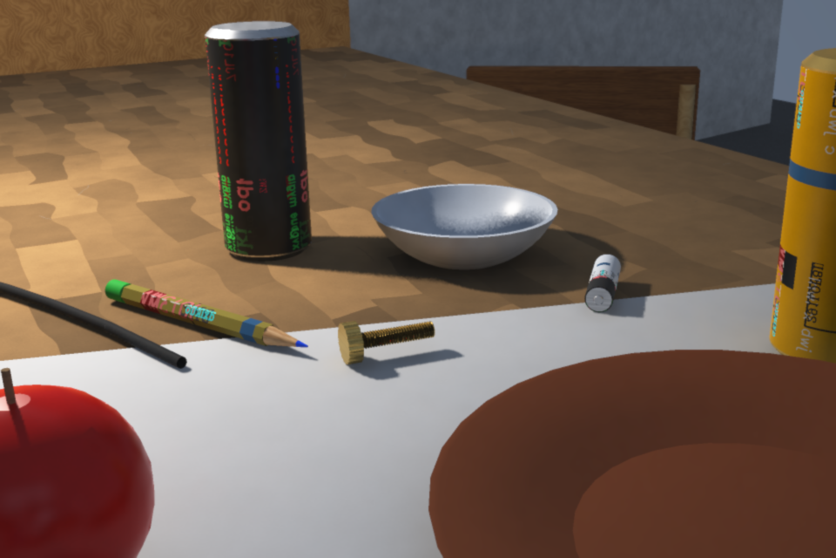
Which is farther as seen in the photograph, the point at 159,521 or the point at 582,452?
the point at 582,452

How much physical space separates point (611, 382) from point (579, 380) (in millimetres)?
13

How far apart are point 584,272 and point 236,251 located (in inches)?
8.05

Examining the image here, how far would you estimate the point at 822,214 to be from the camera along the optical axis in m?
0.41

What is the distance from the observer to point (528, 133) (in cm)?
89.7

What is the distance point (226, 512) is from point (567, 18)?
161.60 inches

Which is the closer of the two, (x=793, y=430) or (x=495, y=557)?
(x=495, y=557)

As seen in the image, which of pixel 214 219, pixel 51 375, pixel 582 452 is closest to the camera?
pixel 582 452

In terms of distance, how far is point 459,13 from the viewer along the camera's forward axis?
3847mm

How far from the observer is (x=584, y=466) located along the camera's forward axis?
0.35 metres

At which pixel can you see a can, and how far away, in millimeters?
(259, 139), 555 millimeters

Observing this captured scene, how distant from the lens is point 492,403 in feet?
1.20

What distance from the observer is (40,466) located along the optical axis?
0.26 metres

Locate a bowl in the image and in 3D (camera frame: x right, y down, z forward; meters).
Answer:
(464, 220), at (0.029, -0.037, 0.621)

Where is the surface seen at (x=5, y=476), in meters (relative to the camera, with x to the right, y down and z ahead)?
(-0.108, 0.052, 0.258)

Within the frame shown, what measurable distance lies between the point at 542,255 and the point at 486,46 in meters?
3.52

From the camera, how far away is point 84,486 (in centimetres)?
26.6

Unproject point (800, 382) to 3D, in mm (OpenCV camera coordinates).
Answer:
(150, 41, 387)

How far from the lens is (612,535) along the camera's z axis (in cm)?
31.6
